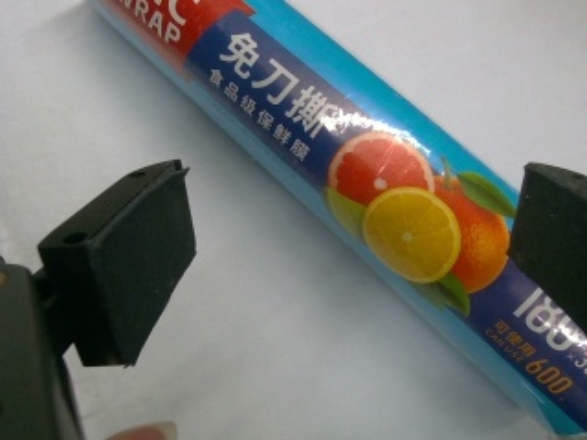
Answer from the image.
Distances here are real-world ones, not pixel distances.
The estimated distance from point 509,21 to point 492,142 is 103 millimeters.
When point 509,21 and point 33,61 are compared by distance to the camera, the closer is point 33,61.
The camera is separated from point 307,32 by 146 millimeters.
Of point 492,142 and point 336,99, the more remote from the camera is point 492,142.
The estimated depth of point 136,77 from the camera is 204 millimeters.
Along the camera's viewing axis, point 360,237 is 140 millimeters out.
